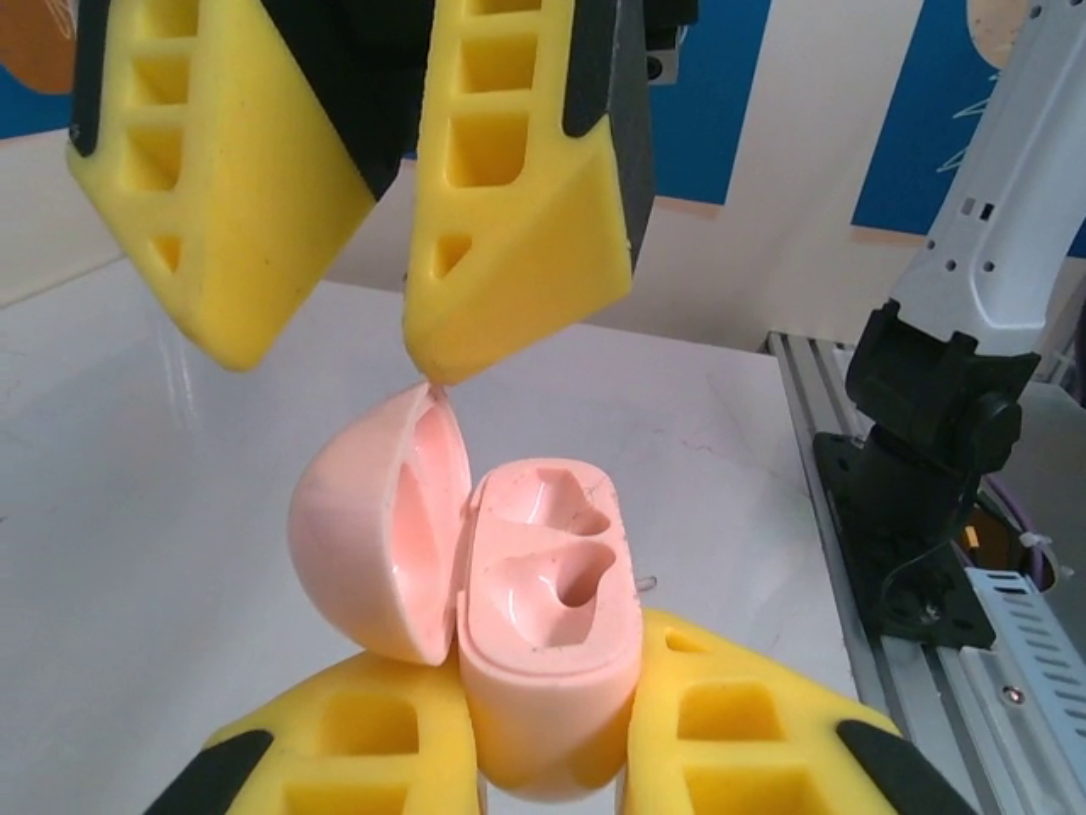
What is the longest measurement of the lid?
approximately 3.1 centimeters
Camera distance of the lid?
approximately 6.7 centimeters
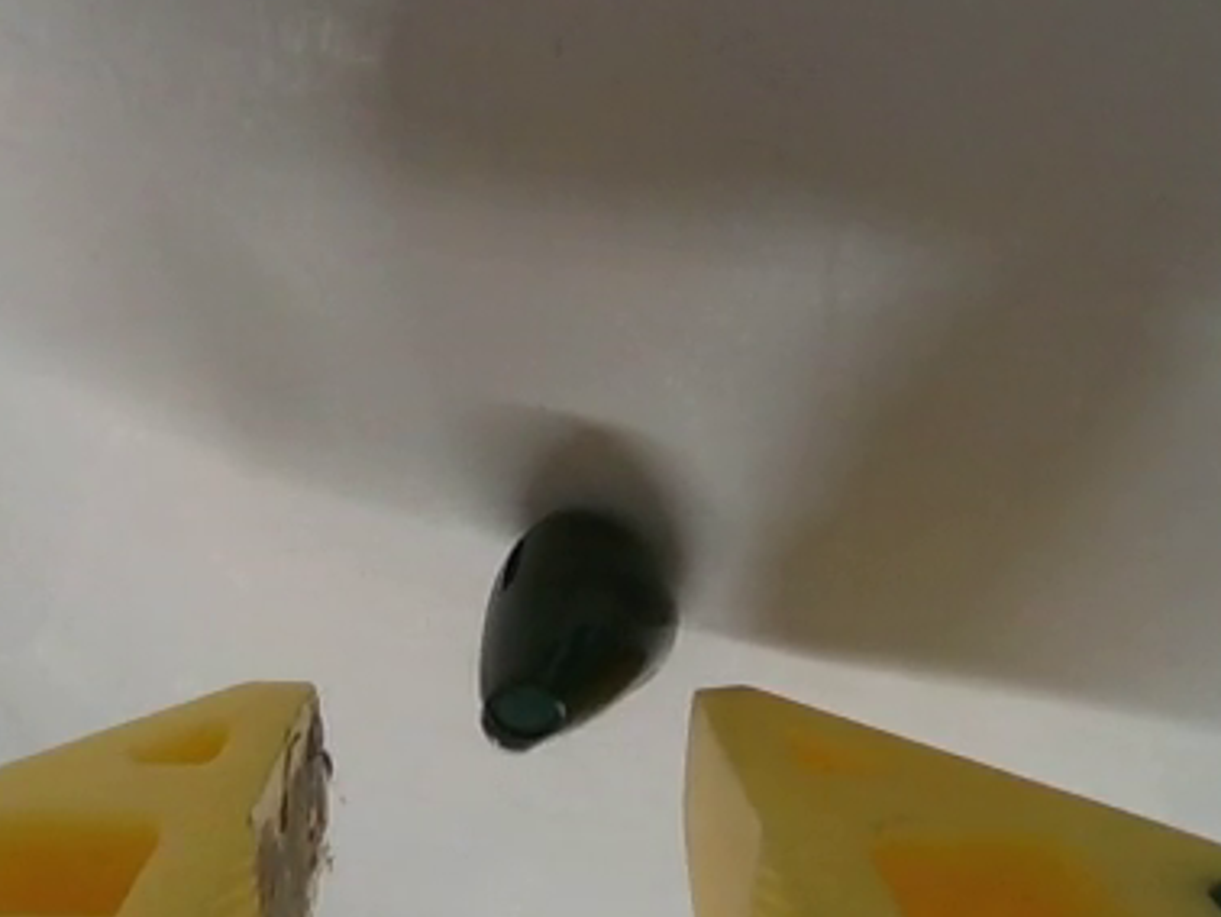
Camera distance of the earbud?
approximately 8.7 centimeters
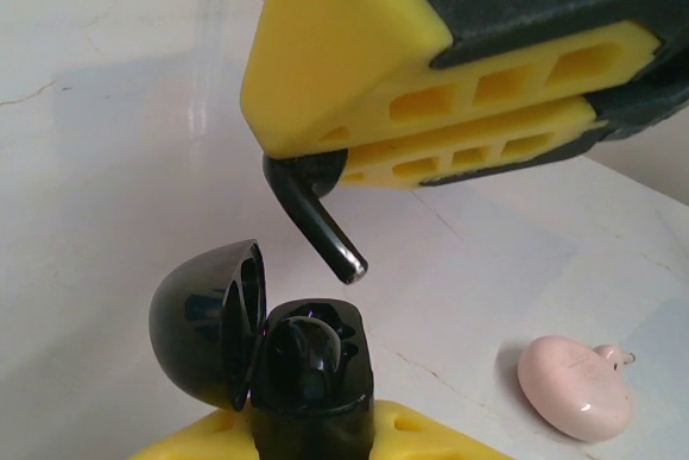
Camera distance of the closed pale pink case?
approximately 19.6 centimeters
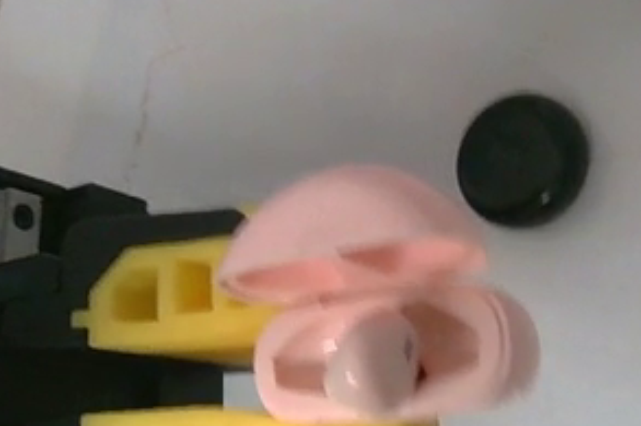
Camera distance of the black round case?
approximately 29.9 centimeters
